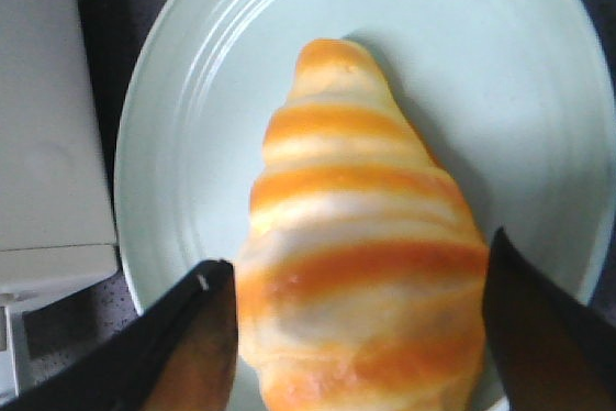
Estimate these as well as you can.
Give the two-axis move, ignoring depth, that centers the gripper on the plate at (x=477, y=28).
=> Just 0.040 metres to the right and 0.045 metres up.
If the hand keeps moving straight where it points, how far until the fingertips are level with the plate?
=> 0.084 metres in the pointing direction.
How far in front of the end effector tip, along its axis, is the bread at (x=362, y=262)?
=> Approx. 0.015 metres.
